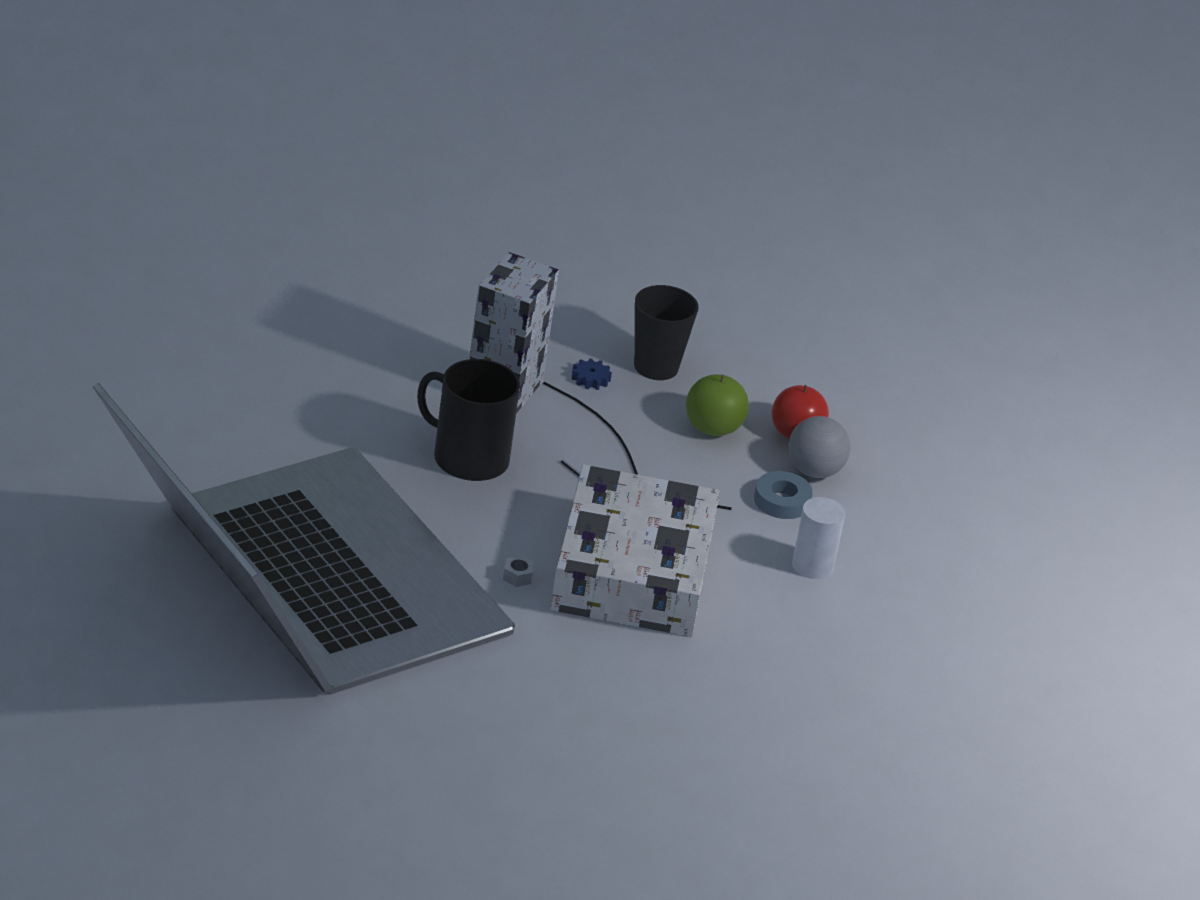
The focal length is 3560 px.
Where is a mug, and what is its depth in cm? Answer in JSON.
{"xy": [473, 418], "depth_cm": 408.3}
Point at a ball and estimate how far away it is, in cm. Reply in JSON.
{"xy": [819, 447], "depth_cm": 417.5}
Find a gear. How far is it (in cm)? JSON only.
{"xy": [591, 374], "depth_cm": 431.3}
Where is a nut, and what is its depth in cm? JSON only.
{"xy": [518, 571], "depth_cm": 398.7}
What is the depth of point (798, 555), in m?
4.064
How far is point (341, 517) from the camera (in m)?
4.033
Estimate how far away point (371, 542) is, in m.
4.004
